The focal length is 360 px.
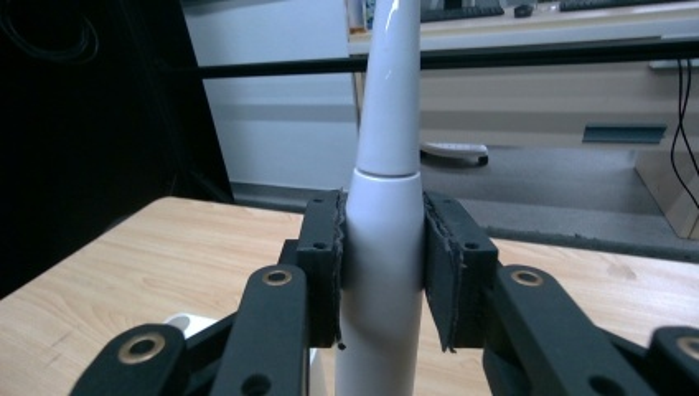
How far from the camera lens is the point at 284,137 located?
5.113ft

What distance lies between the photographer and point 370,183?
8.7 centimetres

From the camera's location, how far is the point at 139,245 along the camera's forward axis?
520 millimetres

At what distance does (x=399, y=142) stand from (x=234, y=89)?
5.206ft

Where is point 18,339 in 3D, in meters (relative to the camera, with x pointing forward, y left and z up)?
(0.390, 0.361, -0.155)

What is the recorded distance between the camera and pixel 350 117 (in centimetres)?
140.6

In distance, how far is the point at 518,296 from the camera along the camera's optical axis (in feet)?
0.210

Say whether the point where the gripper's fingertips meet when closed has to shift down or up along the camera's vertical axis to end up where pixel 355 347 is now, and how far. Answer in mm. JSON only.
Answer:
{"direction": "down", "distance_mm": 34}

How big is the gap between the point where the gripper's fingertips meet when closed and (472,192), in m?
1.644

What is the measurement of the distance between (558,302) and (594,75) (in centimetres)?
133.2

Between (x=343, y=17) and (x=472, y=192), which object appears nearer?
(x=343, y=17)

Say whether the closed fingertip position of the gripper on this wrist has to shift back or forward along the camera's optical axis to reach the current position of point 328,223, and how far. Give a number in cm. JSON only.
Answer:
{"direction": "back", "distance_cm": 2.8}

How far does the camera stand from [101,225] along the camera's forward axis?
1325 mm

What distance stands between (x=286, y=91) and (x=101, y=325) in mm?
1201

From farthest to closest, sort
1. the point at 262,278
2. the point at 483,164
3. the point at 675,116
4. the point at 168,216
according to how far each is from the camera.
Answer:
the point at 483,164 > the point at 675,116 > the point at 168,216 > the point at 262,278

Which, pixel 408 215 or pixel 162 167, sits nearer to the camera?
pixel 408 215

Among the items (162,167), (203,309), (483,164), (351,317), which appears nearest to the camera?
(351,317)

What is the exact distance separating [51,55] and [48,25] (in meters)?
0.088

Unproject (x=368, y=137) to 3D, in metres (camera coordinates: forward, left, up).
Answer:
(0.086, -0.005, 0.014)

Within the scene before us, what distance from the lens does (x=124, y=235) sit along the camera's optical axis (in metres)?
0.549

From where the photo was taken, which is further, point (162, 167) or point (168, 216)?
point (162, 167)

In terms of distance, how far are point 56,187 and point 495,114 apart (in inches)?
59.45

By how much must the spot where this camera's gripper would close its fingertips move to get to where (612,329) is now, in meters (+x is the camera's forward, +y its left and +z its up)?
(0.204, -0.226, -0.111)

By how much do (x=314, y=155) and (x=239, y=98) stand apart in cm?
40.3

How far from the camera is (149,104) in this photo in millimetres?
1347

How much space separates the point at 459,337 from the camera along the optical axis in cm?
7.6

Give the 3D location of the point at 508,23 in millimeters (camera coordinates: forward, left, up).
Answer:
(1159, -520, 565)
